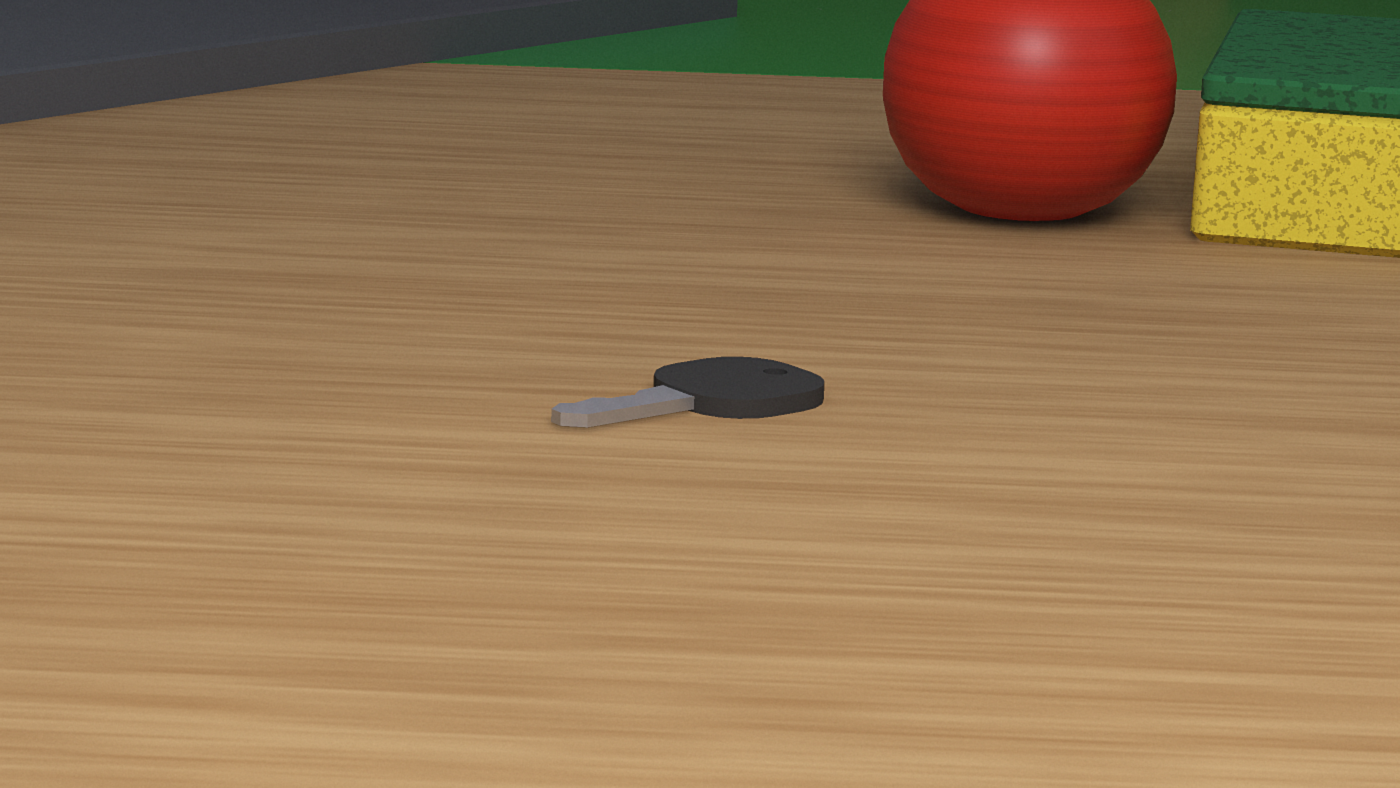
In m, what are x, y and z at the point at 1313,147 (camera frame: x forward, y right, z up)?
(0.608, 0.122, 0.049)

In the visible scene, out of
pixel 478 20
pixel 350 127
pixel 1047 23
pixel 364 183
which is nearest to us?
pixel 1047 23

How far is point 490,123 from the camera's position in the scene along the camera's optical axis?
0.722 metres

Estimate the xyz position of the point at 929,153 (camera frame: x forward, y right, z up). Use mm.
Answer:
(617, 46, 49)

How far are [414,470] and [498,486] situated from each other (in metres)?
0.014

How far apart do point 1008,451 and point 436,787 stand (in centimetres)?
15.9

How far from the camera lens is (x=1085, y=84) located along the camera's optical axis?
1.975 ft

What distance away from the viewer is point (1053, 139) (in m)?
0.604

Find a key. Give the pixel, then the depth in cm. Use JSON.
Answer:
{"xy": [706, 393], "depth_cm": 47.8}

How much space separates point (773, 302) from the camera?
0.554 metres

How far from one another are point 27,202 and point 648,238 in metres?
0.126

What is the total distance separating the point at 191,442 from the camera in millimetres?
452

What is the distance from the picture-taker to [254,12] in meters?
0.861

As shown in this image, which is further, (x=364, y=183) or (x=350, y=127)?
(x=350, y=127)

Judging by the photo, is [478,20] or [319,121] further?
[478,20]

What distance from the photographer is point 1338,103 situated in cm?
60.5

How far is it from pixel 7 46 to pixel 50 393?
332 mm

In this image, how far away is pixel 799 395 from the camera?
48.0cm
